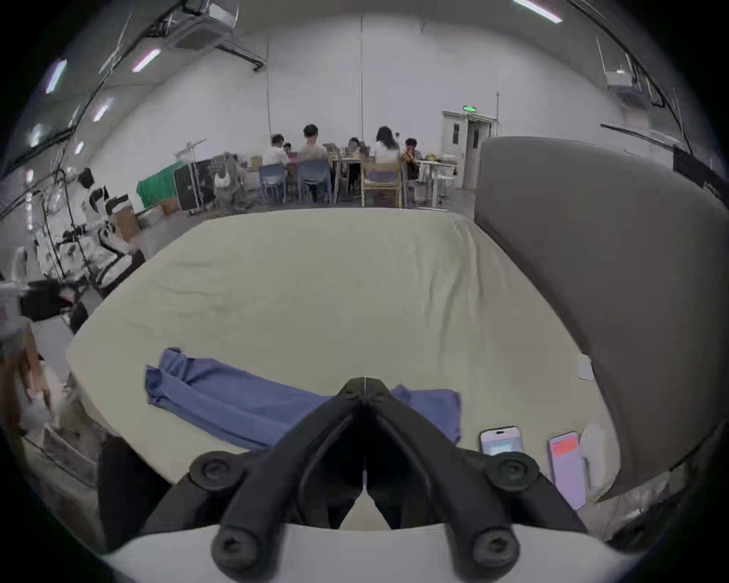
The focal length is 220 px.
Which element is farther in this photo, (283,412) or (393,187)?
(393,187)

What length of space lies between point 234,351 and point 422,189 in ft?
12.519

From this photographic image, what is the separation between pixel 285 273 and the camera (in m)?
0.677

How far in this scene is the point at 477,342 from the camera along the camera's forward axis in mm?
434

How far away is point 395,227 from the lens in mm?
1000

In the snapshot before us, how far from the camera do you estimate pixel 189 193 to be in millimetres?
3652

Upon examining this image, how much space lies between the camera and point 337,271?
0.680 metres

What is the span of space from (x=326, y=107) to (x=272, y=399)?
6.280 m

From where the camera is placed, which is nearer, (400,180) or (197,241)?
(197,241)

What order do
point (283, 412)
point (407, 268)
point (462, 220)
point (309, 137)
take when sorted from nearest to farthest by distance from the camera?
point (283, 412), point (407, 268), point (462, 220), point (309, 137)

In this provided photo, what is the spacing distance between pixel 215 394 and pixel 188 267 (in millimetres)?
731

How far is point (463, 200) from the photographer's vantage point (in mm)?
4032

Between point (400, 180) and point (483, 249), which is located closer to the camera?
point (483, 249)

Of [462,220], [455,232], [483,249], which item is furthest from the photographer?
[462,220]

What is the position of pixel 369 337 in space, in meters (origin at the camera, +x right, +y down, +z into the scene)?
(0.011, 0.099, 0.461)

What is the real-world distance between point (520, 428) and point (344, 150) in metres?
4.549

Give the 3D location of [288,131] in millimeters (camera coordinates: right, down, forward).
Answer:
(-2037, -4330, 4558)

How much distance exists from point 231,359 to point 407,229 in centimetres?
87.6

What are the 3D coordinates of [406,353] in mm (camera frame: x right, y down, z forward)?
(86, 125, 425)

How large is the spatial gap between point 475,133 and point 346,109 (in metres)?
3.574

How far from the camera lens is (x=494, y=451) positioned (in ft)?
0.781

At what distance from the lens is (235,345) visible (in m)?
0.436

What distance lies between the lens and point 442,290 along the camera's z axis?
0.591 meters
